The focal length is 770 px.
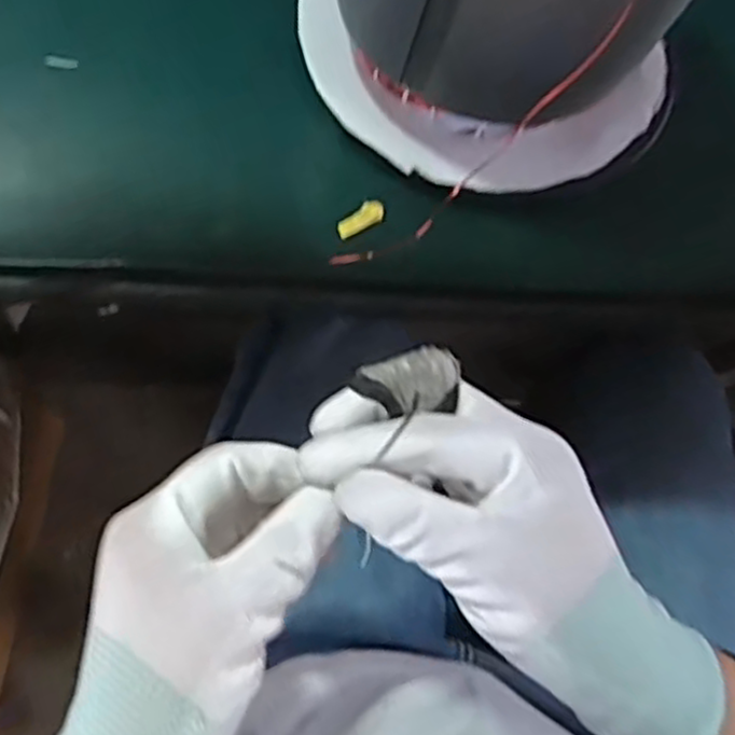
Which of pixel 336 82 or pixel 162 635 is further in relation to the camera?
pixel 336 82

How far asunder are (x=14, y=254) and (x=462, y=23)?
0.235 m

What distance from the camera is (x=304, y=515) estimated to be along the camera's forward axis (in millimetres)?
292

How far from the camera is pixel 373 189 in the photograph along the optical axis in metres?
0.385

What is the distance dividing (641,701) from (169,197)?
0.278 m

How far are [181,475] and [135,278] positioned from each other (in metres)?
0.114

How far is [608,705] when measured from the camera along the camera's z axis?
0.310m

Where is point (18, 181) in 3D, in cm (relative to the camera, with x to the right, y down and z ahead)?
(-17.7, -9.3, 35.9)

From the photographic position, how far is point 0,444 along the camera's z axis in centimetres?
61.3

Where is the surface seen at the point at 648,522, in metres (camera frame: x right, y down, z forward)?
(0.183, 0.096, 0.598)

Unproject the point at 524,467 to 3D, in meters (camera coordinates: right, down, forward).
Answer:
(0.053, 0.032, 0.303)

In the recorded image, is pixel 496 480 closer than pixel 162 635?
No

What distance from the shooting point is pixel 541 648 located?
0.976 feet

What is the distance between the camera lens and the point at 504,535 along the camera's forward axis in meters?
0.297

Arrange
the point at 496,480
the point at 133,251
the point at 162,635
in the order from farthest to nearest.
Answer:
the point at 133,251, the point at 496,480, the point at 162,635

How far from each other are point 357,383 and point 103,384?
2.646 feet

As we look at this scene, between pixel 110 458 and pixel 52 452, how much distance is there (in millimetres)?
81

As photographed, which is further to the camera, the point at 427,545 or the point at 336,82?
the point at 336,82

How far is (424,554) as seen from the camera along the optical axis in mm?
294

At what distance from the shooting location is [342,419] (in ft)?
1.060

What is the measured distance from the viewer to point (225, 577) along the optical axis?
0.931ft

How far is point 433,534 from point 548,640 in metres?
0.049

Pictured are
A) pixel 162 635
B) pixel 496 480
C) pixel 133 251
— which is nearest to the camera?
pixel 162 635
